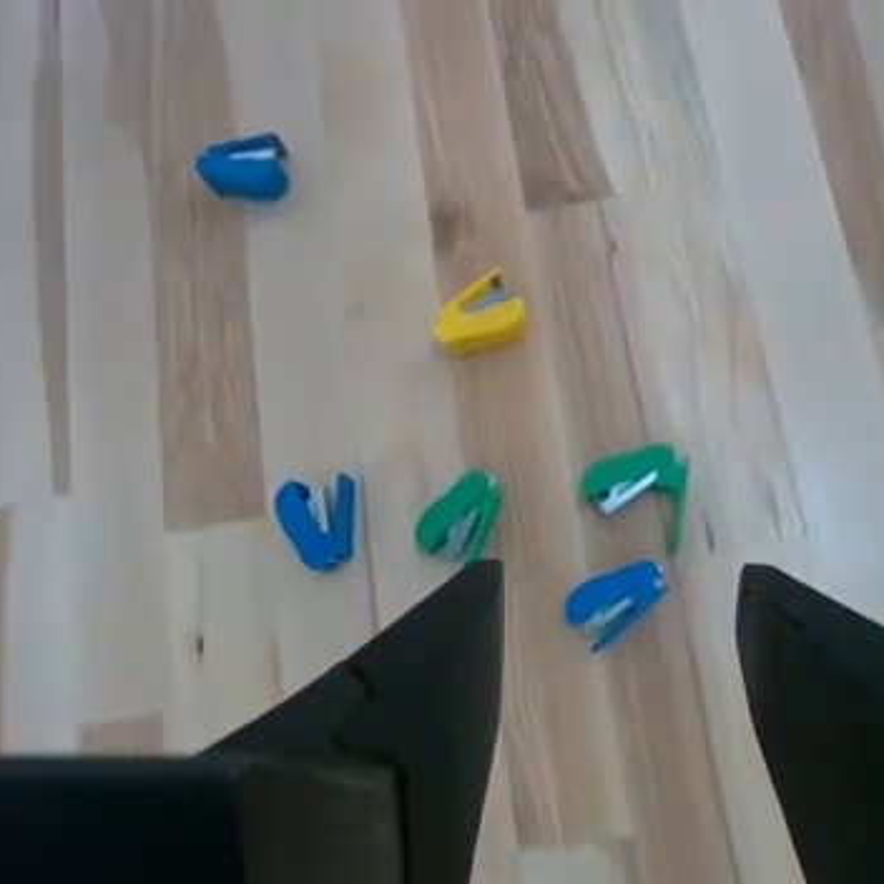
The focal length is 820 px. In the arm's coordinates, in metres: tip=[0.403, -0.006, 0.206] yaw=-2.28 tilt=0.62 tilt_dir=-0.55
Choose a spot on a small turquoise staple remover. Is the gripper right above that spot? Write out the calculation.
Small turquoise staple remover: pixel (614, 598)
Spot straight below the gripper: (637, 642)
Gap right in the picture ≈ -0.008 m
Gap up in the picture ≈ 0.016 m
Picture right, in the arm's axes = (cos(yaw), sin(yaw)) = (cos(-2.28), sin(-2.28)) = (-0.651, -0.759)
Picture up, in the arm's axes = (-sin(yaw), cos(yaw)) = (0.759, -0.651)
Move = gap right × picture right + gap up × picture up = -0.008 × (-0.651, -0.759) + 0.016 × (0.759, -0.651) = (0.017, -0.004) m
New position = tip + move = (0.403, -0.006) + (0.017, -0.004) = (0.420, -0.010) m
Distance to move = √(0.017² + (-0.004)²) = 0.017 m
Lined up (within 0.02 m)? 0.017 < 0.02, so yes
